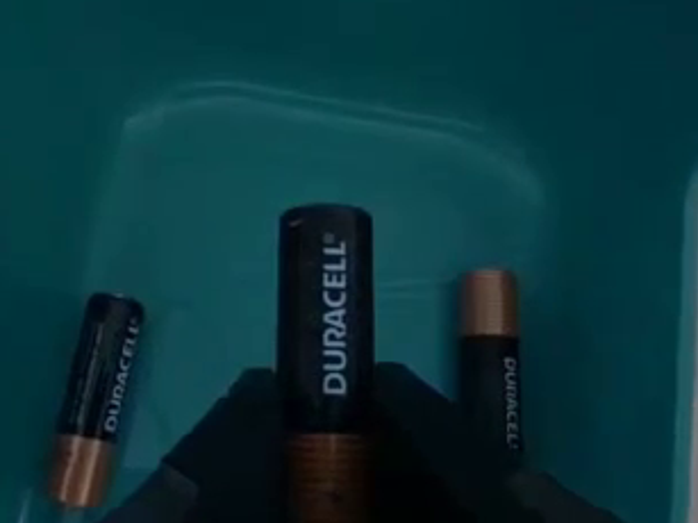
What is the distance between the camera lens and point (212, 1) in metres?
0.169

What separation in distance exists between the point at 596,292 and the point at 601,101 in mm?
41

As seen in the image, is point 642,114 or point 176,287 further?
point 176,287

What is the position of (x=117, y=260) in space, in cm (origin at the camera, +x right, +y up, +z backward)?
(-5.9, 0.0, -18.4)

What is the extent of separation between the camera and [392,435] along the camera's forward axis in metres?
0.085

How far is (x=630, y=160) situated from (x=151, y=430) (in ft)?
0.407

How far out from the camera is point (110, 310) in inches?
6.78

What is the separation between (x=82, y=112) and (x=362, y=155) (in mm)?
73

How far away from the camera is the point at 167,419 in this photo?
176 millimetres

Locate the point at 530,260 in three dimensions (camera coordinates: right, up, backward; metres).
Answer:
(0.045, 0.000, -0.195)

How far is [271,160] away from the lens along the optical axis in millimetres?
196

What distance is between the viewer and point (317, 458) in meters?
0.092

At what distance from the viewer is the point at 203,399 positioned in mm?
178

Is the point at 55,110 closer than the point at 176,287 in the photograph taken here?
Yes

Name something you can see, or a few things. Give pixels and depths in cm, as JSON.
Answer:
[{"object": "black-and-copper battery", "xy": [323, 344], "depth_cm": 9.7}]

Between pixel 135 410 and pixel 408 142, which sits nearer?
pixel 135 410

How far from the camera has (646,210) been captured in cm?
16.2

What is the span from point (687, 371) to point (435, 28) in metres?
0.088
